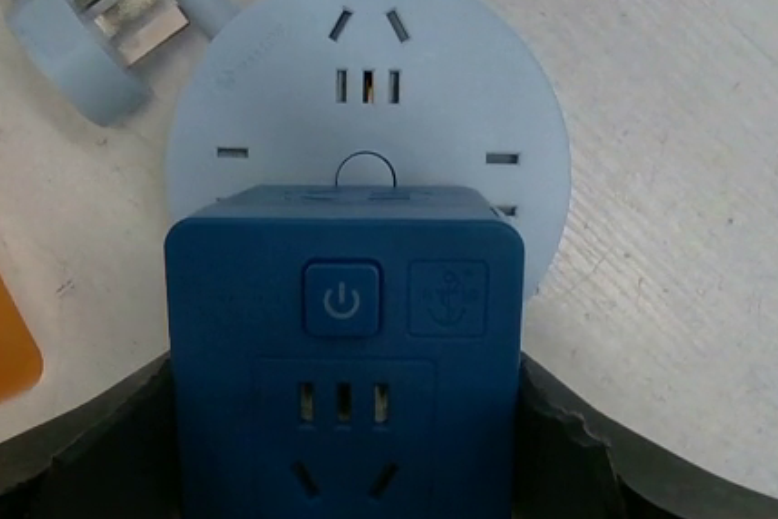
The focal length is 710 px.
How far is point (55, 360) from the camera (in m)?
0.214
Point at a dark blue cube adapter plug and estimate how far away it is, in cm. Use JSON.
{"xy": [347, 320], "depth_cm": 11.3}
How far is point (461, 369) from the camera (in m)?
0.115
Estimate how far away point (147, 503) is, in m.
0.113
